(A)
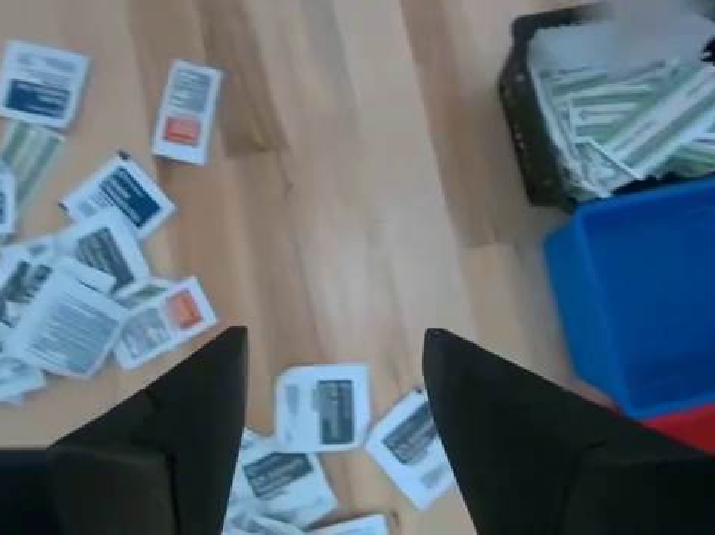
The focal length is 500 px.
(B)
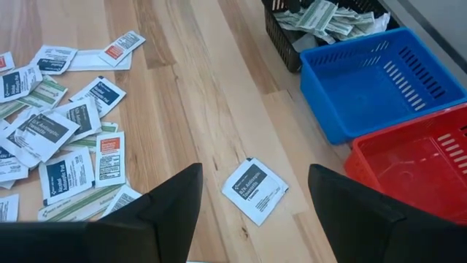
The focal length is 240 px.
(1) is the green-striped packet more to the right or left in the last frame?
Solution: Left
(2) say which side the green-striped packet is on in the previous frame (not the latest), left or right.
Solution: Right
